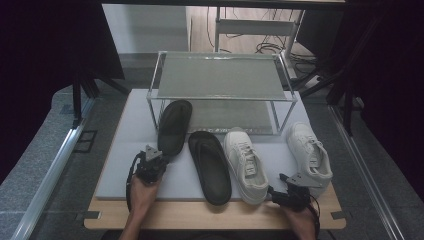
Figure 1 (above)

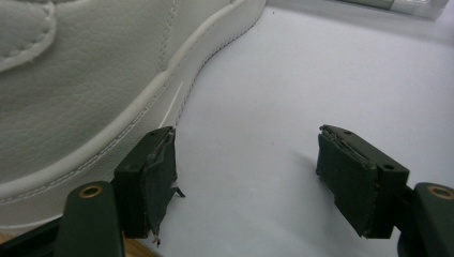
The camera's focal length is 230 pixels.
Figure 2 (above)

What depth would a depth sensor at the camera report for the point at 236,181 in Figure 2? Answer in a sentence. The camera sees the point at 236,181 in Figure 2 at a depth of 0.106m.
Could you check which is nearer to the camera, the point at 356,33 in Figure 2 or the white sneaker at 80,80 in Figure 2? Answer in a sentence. Out of the point at 356,33 in Figure 2 and the white sneaker at 80,80 in Figure 2, closest to the camera is the white sneaker at 80,80 in Figure 2.
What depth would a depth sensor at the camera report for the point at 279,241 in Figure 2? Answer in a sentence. Seen from the camera, the point at 279,241 in Figure 2 lies at a depth of 0.090m.
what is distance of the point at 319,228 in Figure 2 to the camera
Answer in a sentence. The image puts the point at 319,228 in Figure 2 at a depth of 0.093m.
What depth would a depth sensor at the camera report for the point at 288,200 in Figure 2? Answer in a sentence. From the lens, the point at 288,200 in Figure 2 is about 0.100m away.
